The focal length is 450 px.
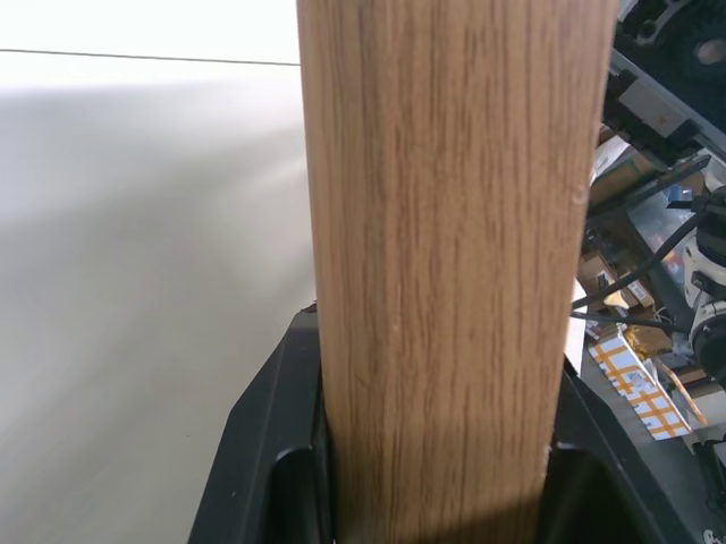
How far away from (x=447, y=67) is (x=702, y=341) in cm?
37.7

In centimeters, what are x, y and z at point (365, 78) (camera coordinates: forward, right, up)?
(6.5, 0.0, 2.8)

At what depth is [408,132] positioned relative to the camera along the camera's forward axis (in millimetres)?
65

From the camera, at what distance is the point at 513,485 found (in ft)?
0.204

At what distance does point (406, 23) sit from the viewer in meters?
0.061

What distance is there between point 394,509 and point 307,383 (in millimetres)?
22

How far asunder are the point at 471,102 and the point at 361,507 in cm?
6.1

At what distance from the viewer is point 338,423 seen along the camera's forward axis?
0.062 meters

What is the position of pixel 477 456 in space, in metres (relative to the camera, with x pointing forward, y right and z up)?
(0.061, 0.016, -0.025)

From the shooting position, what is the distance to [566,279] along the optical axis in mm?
63

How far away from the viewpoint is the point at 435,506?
0.204 ft

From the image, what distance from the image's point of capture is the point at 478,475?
6.1 cm

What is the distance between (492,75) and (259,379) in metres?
0.058

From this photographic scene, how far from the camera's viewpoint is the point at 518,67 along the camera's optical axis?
63 millimetres

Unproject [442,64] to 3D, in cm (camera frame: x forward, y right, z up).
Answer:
(6.3, 1.1, 3.0)

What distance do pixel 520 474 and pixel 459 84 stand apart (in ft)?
0.183

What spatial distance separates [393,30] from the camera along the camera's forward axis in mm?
61
